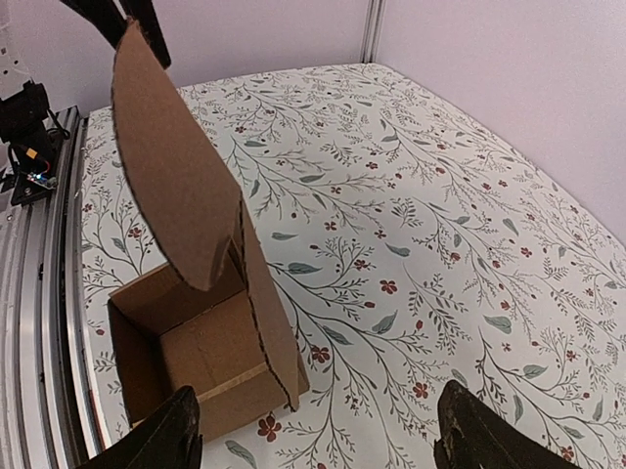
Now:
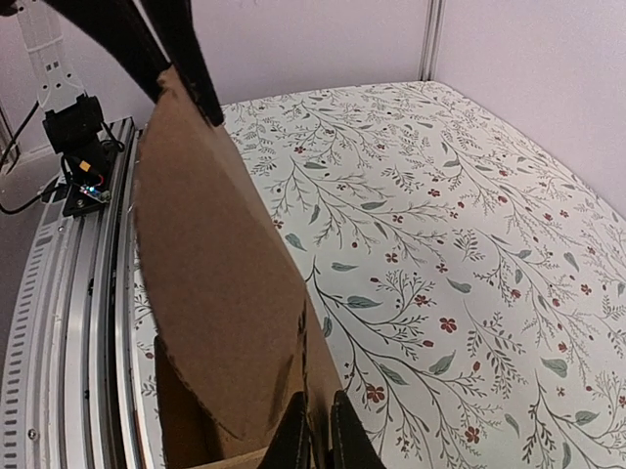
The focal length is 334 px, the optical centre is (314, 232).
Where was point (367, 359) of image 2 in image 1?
[310, 321]
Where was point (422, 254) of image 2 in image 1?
[360, 222]
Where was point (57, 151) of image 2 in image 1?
[4, 141]
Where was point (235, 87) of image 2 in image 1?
[178, 72]
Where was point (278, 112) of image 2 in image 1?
[220, 95]
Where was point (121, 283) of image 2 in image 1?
[70, 267]
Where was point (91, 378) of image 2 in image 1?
[45, 360]
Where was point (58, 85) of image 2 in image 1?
[5, 72]
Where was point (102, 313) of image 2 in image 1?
[52, 295]
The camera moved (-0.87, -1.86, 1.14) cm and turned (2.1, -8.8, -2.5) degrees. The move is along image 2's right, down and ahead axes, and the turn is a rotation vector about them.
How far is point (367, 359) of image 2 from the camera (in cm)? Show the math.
Match in image 1: (310, 321)
Lens distortion: too large to triangulate
Depth ≈ 26.2 cm
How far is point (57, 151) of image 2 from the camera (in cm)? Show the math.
Match in image 1: (4, 141)
Lens distortion: too large to triangulate
Depth ≈ 37.1 cm
